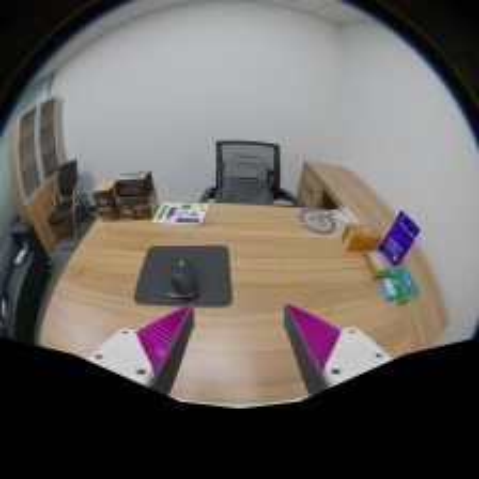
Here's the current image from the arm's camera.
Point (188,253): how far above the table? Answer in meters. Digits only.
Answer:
0.000
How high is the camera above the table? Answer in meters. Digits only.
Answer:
0.409
